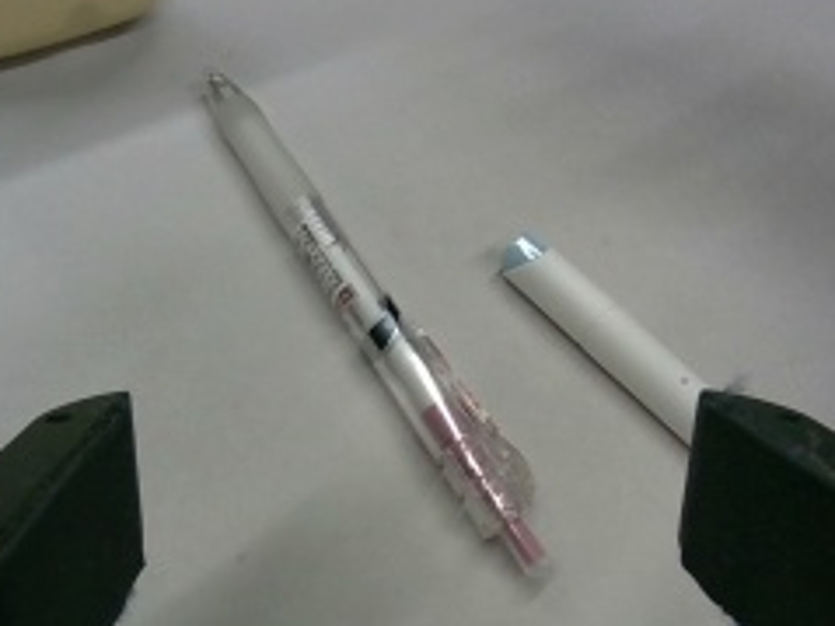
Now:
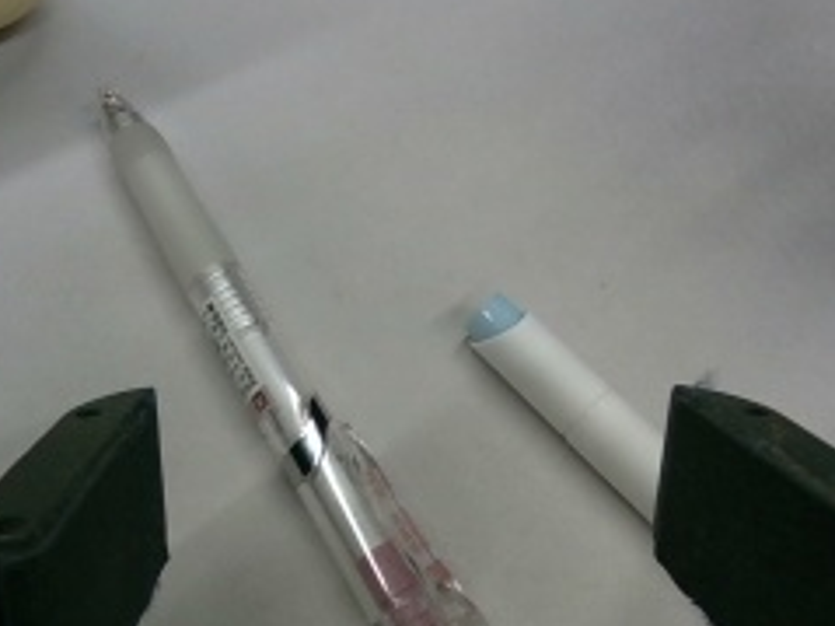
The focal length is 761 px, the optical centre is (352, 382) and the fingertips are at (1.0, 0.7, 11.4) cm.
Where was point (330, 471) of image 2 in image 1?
[403, 345]
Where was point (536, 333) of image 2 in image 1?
[556, 262]
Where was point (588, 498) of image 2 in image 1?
[600, 389]
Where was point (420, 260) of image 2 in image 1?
[461, 212]
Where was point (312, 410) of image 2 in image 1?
[387, 304]
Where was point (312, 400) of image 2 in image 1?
[386, 297]
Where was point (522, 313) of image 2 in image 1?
[544, 247]
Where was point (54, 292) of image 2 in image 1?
[173, 216]
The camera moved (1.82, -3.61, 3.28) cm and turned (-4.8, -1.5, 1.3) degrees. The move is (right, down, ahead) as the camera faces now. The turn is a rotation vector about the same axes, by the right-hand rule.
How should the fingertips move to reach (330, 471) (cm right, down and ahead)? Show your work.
In image 1: (403, 345)
Lens distortion: small
Without the rotation = (403, 345) rotated by (4.8, 1.5, -1.3) degrees = (422, 279)
Shift in y = 279 - 471 = -192 px
Pixels from centre = 279 - 382 = -103 px
Depth = (focal length × move down - pixels from centre × move ahead) / shift = (761 × (-3.61) - (-103) × 3.28) / (-192) = (-2747.21 - (-337.84)) / (-192) = -2409.37 / (-192) = 12.5 cm
Right of the camera = (x - centre x) × depth / focal length = (330 - 352) × 12.5 / 761 = -0.4 cm
Down from the camera = (y - centre y) × depth / focal length = (471 - 382) × 12.5 / 761 = 1.5 cm
Offset = (right, down, depth) - fingertips = (-0.4, 1.5, 12.5) - (1.0, 0.7, 11.4) = (-1.4, 0.8, 1.1) cm
Between the fingers? maybe
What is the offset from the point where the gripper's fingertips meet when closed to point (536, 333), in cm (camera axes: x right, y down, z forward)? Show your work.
In image 1: (556, 262)
Lens distortion: small
Without the rotation = (556, 262) rotated by (4.8, 1.5, -1.3) degrees = (578, 189)
Shift in y = 189 - 333 = -144 px
Pixels from centre = 189 - 382 = -193 px
Depth = (focal length × move down - pixels from centre × move ahead) / shift = (761 × (-3.61) - (-193) × 3.28) / (-144) = (-2747.21 - (-633.04)) / (-144) = -2114.17 / (-144) = 14.7 cm
Right of the camera = (x - centre x) × depth / focal length = (536 - 352) × 14.7 / 761 = 3.6 cm
Down from the camera = (y - centre y) × depth / focal length = (333 - 382) × 14.7 / 761 = -0.9 cm
Offset = (right, down, depth) - fingertips = (3.6, -0.9, 14.7) - (1.0, 0.7, 11.4) = (2.6, -1.6, 3.3) cm
Between the fingers? no
